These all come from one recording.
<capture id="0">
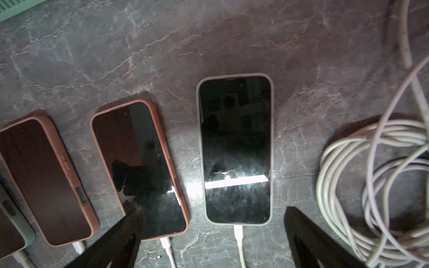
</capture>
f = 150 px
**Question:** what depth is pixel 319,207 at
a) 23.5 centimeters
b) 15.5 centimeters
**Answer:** b

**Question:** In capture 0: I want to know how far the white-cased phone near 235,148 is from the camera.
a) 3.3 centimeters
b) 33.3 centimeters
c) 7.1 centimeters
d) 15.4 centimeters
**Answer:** d

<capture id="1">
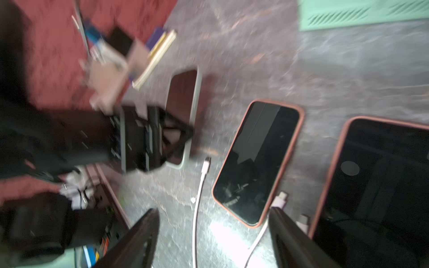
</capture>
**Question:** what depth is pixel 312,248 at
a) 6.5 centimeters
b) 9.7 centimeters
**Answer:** a

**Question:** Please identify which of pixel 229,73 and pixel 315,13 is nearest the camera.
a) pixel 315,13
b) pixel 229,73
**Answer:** a

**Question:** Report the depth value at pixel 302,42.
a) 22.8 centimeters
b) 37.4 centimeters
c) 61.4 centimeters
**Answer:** a

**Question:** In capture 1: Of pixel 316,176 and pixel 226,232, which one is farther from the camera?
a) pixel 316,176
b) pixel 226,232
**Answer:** b

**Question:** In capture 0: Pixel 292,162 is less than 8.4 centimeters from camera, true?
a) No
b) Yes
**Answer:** a

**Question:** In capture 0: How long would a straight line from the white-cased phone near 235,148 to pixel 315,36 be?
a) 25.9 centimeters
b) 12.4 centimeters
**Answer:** b

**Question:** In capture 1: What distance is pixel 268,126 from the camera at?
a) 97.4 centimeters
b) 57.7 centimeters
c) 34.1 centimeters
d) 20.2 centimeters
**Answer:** d

